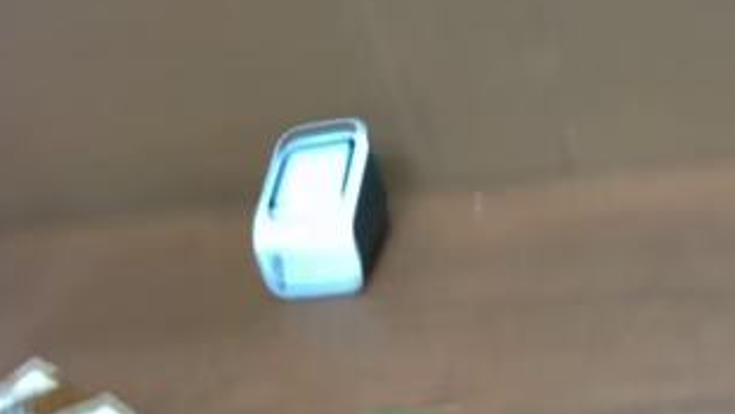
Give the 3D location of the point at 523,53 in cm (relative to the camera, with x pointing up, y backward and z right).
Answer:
(12.5, -61.9, 12.9)

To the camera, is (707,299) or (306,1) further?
(306,1)

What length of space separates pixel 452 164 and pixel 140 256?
34.0cm

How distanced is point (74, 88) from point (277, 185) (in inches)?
12.45

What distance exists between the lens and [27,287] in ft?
2.760

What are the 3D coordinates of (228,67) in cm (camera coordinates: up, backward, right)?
(13.0, -74.7, -12.7)

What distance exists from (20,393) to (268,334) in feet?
0.667

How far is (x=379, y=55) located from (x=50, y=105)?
0.408m

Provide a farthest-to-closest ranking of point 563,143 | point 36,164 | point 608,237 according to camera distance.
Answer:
point 36,164, point 563,143, point 608,237

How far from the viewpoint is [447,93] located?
0.668m

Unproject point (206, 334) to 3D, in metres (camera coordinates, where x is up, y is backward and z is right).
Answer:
(-0.105, -0.646, -0.129)

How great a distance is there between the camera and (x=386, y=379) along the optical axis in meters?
0.522

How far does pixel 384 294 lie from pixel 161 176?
371 mm

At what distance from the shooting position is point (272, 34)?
704 millimetres

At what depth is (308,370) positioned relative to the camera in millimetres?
560

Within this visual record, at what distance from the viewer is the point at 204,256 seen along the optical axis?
0.768 metres

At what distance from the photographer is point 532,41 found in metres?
0.610

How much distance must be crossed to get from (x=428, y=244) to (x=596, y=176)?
0.516 feet

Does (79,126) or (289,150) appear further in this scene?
(79,126)

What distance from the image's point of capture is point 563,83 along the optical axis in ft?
2.033

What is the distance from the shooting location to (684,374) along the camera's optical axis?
43.2cm

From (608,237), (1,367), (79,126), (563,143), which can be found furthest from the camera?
(79,126)
